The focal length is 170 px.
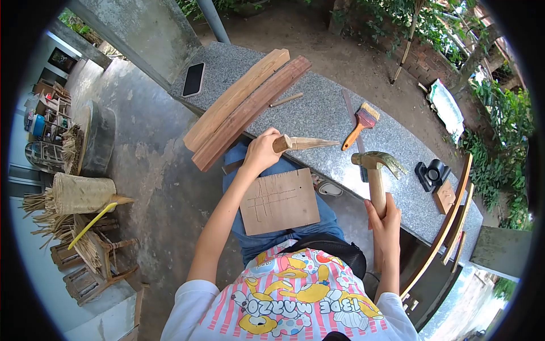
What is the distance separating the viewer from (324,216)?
0.489m

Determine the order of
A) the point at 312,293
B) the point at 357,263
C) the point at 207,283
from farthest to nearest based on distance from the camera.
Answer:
the point at 357,263 → the point at 207,283 → the point at 312,293

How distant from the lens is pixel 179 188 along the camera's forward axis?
111.8cm

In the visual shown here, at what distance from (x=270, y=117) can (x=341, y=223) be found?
86.1cm

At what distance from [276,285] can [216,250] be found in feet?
0.591

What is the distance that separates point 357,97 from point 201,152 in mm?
519

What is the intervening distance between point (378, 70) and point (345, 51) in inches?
17.74

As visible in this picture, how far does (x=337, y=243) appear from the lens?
383mm

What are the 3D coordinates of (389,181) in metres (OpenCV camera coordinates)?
(0.351, 0.026, 0.448)

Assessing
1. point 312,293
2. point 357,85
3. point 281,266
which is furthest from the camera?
point 357,85

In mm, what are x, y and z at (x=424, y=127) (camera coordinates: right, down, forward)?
(1734, -530, 1403)

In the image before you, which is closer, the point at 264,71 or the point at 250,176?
the point at 250,176

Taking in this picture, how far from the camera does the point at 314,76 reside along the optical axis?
505 mm

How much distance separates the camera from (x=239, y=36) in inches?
64.92

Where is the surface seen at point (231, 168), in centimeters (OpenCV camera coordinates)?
(-13.1, -1.5, 50.5)

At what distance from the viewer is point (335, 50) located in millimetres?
1527

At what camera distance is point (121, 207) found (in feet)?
3.724

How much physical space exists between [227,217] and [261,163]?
0.477 feet

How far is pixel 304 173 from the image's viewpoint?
485 mm

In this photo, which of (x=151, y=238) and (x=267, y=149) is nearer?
(x=267, y=149)

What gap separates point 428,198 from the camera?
1.411ft

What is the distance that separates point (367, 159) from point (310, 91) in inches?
12.60

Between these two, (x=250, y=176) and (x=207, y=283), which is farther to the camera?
(x=250, y=176)
